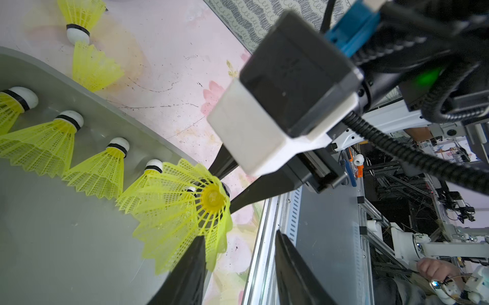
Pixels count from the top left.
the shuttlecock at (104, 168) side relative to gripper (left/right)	Left
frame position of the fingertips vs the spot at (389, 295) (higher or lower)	Higher
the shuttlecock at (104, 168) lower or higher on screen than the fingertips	Higher
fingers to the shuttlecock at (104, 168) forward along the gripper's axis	113 millimetres
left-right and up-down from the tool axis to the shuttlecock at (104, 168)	165 millimetres left and 26 millimetres down
